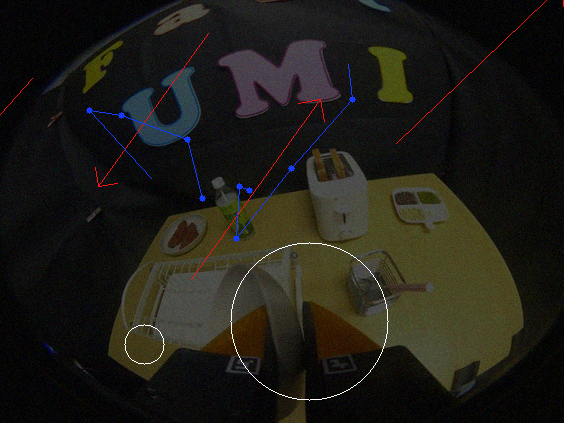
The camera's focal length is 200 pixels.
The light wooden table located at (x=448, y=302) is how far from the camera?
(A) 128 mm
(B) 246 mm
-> B
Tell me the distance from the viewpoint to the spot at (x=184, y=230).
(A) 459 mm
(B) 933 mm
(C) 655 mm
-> C
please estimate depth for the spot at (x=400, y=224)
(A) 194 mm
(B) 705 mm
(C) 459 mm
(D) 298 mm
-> C
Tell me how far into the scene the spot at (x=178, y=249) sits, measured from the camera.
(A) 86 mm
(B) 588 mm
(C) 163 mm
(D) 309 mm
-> B
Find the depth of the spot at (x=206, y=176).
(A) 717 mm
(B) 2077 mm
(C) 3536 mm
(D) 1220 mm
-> A
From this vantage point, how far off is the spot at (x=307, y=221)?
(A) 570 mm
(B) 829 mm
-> A
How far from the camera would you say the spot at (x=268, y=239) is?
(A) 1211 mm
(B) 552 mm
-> B
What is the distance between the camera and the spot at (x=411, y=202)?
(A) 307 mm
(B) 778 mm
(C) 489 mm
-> C
